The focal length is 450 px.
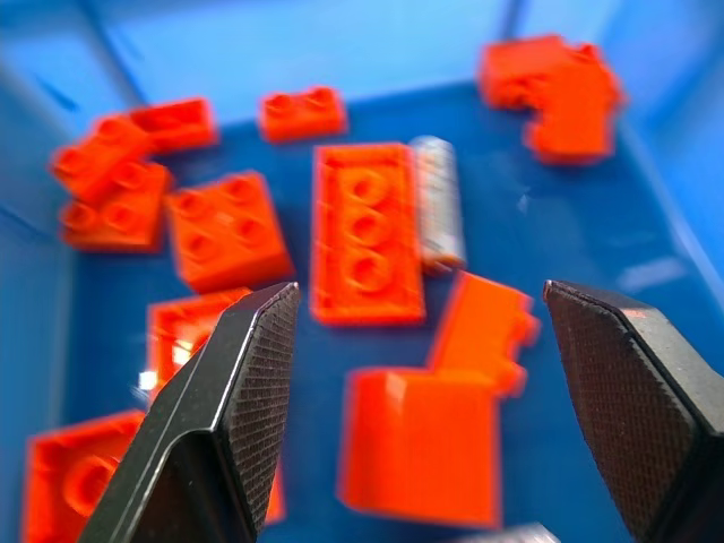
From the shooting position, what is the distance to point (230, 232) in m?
0.146

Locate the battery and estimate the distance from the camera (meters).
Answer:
(438, 200), 0.155 meters

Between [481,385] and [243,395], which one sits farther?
[481,385]

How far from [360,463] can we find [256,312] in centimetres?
5.7

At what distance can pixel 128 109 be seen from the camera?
6.83 inches

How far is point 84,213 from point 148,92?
53 mm

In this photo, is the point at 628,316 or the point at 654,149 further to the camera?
the point at 654,149

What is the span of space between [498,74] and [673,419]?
0.151 meters

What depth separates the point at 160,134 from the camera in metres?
0.174

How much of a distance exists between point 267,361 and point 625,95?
177 millimetres

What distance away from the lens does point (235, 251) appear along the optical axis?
0.144m

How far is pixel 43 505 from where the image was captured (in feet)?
0.366

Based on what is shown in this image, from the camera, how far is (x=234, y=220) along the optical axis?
148mm

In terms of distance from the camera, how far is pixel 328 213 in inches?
5.97

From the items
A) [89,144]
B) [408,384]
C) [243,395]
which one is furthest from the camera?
[89,144]

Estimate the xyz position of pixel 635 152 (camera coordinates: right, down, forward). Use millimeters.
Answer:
(110, -47, 173)

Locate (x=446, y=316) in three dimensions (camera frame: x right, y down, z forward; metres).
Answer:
(0.030, 0.015, 0.148)

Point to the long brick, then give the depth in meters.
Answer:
(364, 233), 0.149 meters

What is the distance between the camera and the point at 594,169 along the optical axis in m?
0.173
